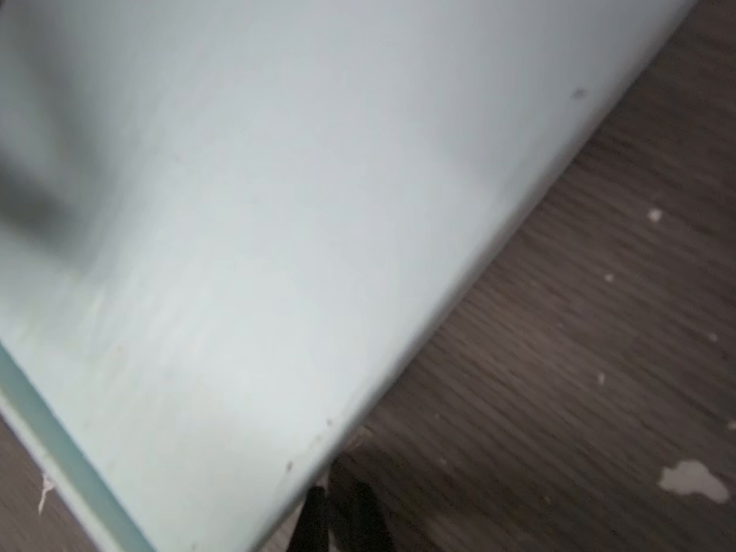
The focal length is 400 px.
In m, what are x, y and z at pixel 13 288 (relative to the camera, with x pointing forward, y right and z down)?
(0.075, -0.072, 0.002)

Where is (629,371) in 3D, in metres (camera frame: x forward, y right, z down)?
(0.085, 0.053, 0.018)

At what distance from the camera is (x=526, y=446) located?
0.293 ft

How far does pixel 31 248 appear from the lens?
2.93 inches

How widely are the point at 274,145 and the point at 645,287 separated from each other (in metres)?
0.078

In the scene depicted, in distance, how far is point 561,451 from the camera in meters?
0.088

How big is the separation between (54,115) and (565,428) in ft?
0.395

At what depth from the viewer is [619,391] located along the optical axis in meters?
0.086

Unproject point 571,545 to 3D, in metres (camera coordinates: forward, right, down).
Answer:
(0.087, 0.043, 0.053)

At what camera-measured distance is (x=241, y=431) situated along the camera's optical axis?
6.2 cm

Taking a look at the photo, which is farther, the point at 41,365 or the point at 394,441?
the point at 394,441

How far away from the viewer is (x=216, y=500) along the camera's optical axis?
2.48 inches

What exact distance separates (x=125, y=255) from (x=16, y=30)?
5.3 cm

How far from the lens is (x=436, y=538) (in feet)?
0.306

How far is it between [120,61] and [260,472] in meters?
0.073

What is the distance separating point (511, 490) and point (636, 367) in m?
0.036

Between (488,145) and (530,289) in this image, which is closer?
(488,145)

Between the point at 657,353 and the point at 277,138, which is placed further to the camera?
the point at 657,353

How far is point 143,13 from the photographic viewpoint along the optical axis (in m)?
0.070

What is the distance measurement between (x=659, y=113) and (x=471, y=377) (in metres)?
0.064

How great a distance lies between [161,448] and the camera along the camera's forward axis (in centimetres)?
6.6
